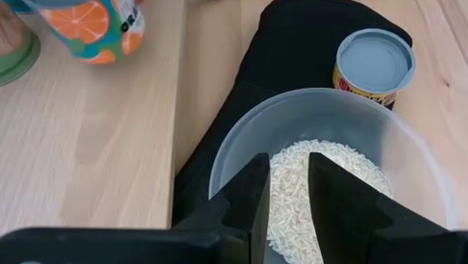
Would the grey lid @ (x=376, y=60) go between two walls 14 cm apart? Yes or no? yes
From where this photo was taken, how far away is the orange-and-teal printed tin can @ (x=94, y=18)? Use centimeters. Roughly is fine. 20
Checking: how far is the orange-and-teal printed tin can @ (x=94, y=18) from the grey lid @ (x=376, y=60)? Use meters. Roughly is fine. 0.22
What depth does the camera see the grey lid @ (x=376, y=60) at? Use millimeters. 269
